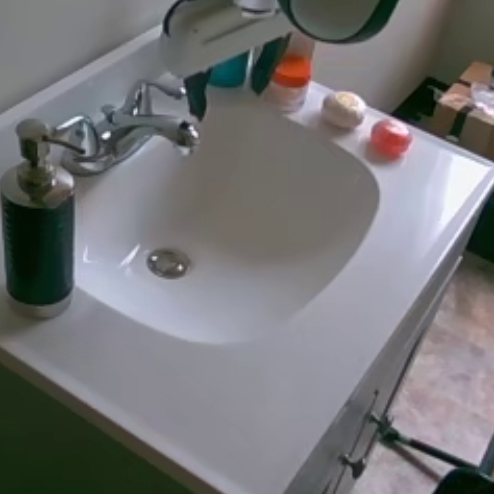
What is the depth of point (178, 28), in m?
0.792
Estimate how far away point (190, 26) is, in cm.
78.4
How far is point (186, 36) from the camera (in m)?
0.790
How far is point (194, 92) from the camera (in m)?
0.903
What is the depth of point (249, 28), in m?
0.844
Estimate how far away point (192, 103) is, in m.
0.926
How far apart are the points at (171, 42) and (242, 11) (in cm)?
7.7
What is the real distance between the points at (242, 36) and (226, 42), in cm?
2.2
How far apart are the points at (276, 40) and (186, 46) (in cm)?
14.5
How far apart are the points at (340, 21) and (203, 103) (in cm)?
27.7
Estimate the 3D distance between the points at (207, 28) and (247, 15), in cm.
5.3
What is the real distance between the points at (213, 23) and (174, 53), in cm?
4.8
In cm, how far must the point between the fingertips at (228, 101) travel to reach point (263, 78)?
4.9
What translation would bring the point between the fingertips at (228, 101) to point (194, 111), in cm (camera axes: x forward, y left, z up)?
-2.9, 3.8, -1.7
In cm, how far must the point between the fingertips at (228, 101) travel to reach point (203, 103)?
5.9
